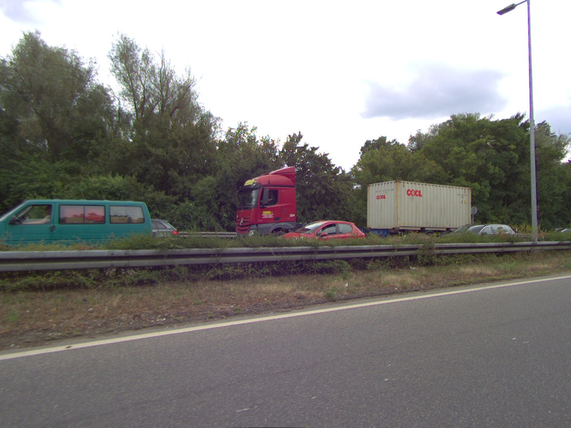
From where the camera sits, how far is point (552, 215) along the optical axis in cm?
4614

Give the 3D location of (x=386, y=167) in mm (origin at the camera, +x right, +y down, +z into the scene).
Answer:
(10070, -4484, 35770)

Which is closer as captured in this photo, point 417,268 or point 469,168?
point 417,268

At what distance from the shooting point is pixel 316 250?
8419 millimetres

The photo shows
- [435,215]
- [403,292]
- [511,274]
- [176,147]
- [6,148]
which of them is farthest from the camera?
[6,148]

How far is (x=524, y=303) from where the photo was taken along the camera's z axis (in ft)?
20.9

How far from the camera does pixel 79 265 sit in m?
5.72

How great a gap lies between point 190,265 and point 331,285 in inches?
111

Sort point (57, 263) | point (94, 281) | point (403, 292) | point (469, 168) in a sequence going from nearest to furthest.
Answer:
point (57, 263), point (94, 281), point (403, 292), point (469, 168)

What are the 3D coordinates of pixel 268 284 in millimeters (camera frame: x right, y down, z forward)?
(-343, 1334, 6940)

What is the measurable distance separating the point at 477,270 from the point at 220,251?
667cm

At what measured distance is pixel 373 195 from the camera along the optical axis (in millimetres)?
20688

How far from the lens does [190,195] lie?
2676 cm

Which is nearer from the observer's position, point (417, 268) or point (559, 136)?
point (417, 268)

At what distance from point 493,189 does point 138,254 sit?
43699 mm

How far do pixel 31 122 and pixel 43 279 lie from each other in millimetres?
29842

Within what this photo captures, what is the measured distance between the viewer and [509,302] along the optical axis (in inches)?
250

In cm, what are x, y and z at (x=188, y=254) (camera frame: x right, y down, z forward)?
(-191, 76, 683)

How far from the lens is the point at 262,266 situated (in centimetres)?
770

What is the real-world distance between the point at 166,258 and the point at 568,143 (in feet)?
206

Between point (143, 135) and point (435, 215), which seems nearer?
point (435, 215)

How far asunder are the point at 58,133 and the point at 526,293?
127 feet

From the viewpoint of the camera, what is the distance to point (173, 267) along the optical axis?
686 cm
